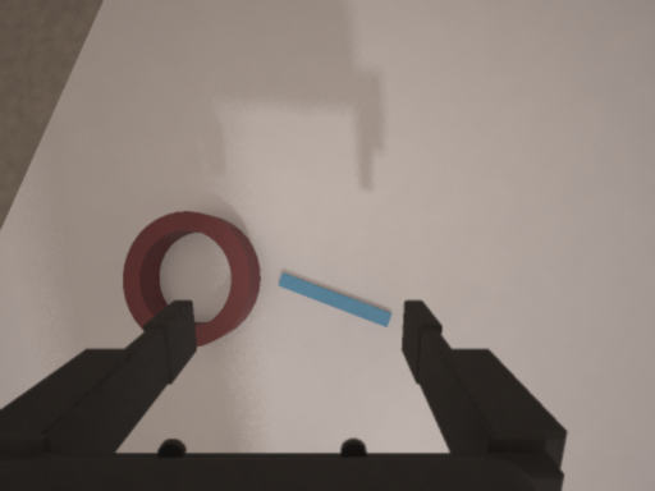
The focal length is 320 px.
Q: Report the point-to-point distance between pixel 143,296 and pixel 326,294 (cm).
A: 14.4
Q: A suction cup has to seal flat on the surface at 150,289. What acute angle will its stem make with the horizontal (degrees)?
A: 0
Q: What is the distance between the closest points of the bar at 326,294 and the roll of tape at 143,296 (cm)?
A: 1.6
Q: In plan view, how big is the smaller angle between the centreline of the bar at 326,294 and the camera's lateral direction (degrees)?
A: 20
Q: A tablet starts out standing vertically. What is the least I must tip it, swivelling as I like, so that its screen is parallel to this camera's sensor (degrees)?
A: 82
